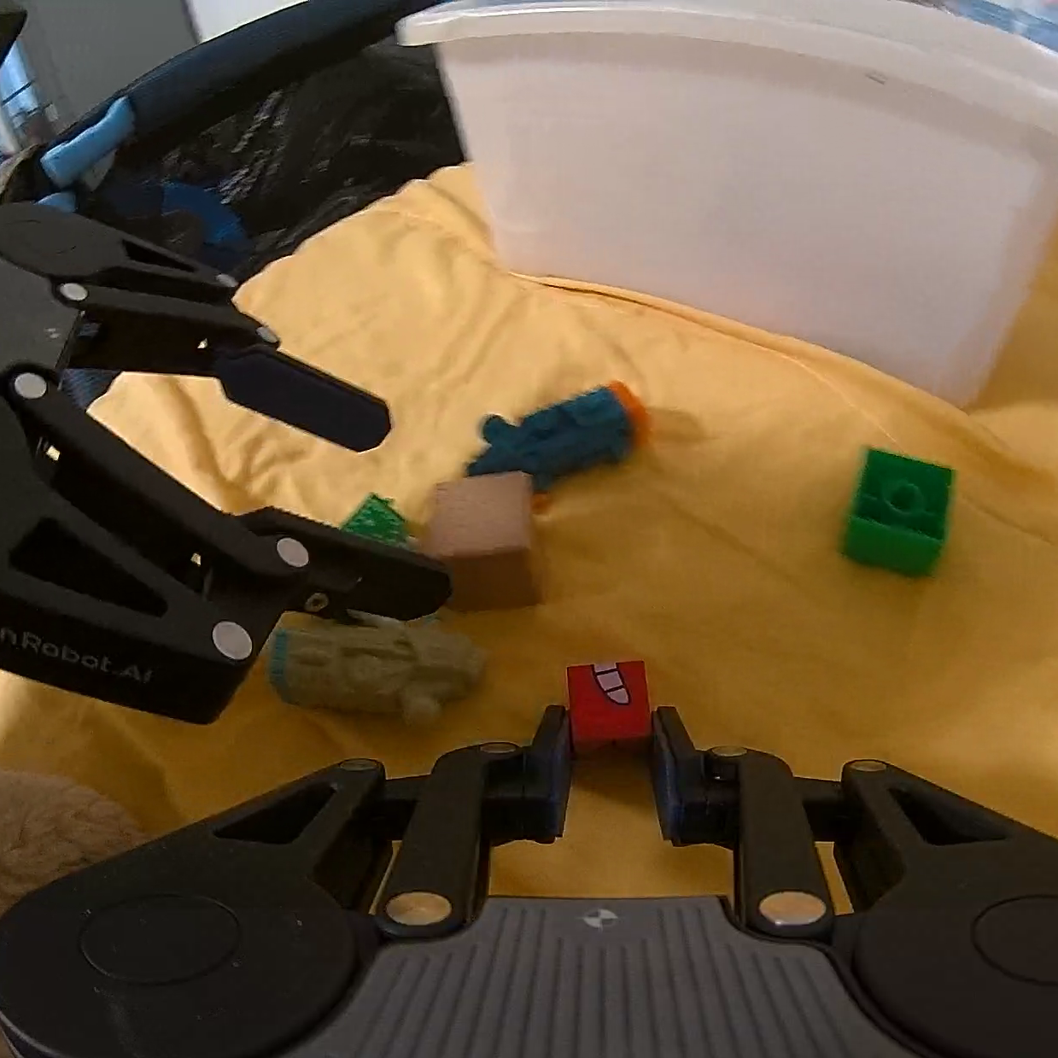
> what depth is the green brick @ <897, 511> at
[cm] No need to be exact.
17 centimetres.
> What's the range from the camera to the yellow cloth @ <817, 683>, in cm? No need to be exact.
17 centimetres.
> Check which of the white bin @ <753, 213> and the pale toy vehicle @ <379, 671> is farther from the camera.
The white bin.
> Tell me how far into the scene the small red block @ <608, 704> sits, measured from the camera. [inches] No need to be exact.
5 inches.
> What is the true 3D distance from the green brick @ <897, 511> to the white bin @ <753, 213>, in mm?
115 millimetres.
